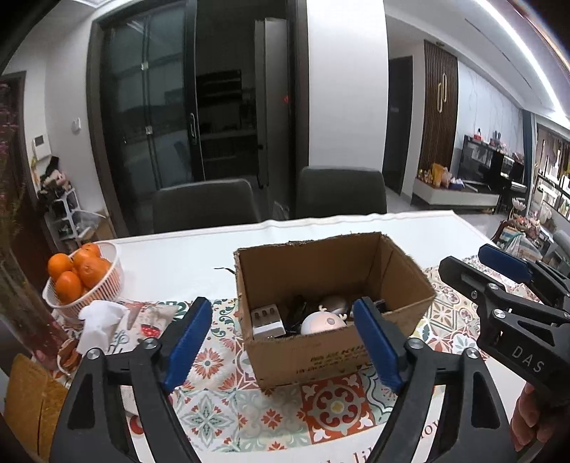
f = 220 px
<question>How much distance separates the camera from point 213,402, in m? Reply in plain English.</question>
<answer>The camera depth at point 213,402 is 0.24 m.</answer>
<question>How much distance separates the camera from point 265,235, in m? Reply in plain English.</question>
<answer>The camera depth at point 265,235 is 0.61 m.</answer>
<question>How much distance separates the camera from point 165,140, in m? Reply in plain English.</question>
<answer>The camera depth at point 165,140 is 1.24 m.</answer>
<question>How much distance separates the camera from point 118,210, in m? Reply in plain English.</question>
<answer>The camera depth at point 118,210 is 1.39 m.</answer>
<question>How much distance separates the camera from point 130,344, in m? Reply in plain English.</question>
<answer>The camera depth at point 130,344 is 0.25 m.</answer>
